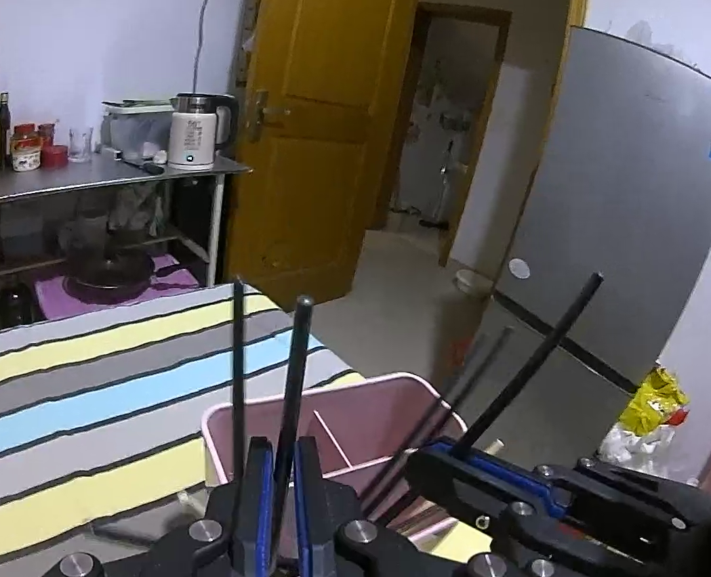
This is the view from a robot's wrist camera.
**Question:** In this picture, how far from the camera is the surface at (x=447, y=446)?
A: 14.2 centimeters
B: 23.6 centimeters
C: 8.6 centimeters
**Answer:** A

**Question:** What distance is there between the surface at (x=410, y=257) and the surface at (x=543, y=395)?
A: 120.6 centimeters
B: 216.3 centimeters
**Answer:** B

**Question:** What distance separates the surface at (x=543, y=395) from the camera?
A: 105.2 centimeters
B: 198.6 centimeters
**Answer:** A

